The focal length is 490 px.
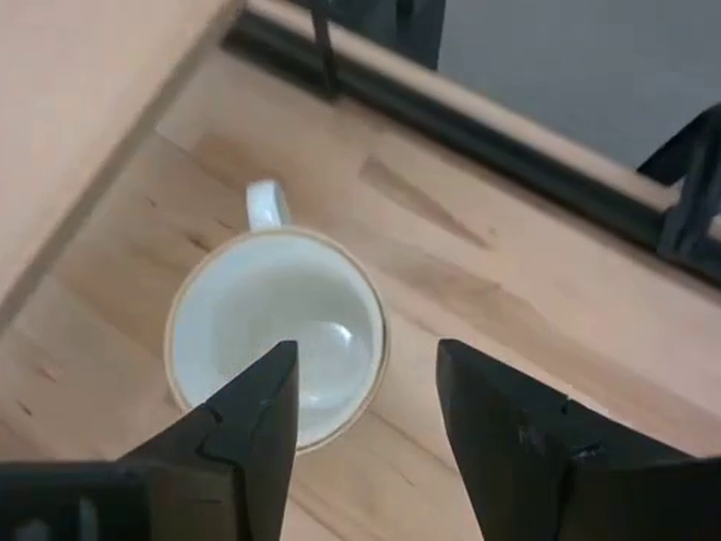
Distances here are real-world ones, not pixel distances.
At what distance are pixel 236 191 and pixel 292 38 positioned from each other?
0.118 m

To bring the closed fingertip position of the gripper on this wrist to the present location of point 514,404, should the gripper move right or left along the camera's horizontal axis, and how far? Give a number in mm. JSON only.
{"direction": "right", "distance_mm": 21}

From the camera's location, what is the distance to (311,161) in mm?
344

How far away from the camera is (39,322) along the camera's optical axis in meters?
0.328

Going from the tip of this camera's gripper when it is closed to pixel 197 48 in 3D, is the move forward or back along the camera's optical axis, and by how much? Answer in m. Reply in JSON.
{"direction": "forward", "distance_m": 0.095}

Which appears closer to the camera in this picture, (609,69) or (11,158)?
(11,158)

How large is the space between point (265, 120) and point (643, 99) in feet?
4.032

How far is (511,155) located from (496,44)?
3.810ft

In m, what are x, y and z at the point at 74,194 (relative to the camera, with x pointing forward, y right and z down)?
(0.189, -0.116, -0.031)

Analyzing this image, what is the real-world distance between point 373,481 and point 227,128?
0.262 m

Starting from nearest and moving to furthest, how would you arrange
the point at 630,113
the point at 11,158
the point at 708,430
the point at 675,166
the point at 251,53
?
the point at 11,158, the point at 708,430, the point at 675,166, the point at 251,53, the point at 630,113

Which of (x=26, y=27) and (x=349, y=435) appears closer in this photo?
(x=26, y=27)

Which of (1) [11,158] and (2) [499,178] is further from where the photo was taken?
(2) [499,178]

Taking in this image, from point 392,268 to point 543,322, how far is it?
9.8 centimetres

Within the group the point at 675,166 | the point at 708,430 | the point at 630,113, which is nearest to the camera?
the point at 708,430

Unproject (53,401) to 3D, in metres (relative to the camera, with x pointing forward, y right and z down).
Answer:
(0.314, -0.210, 0.090)

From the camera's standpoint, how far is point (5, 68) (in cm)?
20.8

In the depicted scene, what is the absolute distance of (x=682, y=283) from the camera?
30.9 cm

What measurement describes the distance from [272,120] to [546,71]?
115.8 centimetres

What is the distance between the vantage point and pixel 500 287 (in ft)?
1.034

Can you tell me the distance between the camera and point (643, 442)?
0.064 metres

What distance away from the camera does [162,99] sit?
20.2cm

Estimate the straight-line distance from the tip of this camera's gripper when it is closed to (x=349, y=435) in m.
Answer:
0.207

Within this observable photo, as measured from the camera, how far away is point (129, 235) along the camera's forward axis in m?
0.340

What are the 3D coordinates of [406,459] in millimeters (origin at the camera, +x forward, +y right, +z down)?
(294, 27, 113)

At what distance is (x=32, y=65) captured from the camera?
0.678 feet

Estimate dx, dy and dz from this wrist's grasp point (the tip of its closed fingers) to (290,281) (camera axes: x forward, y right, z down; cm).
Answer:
(11.4, -3.4, -1.4)
